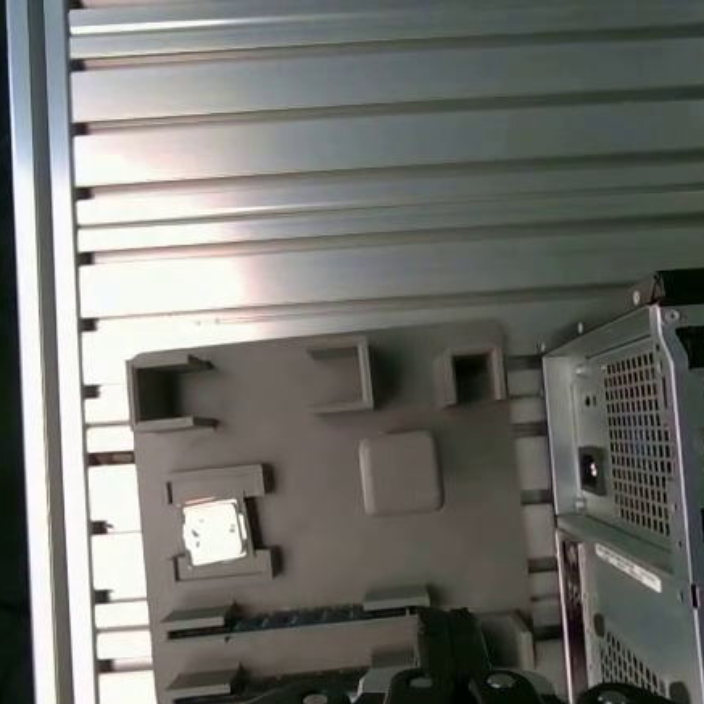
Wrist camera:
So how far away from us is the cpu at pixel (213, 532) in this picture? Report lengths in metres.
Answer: Somewhere near 0.351 metres.
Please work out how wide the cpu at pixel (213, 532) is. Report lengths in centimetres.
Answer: Just about 3.7 centimetres.
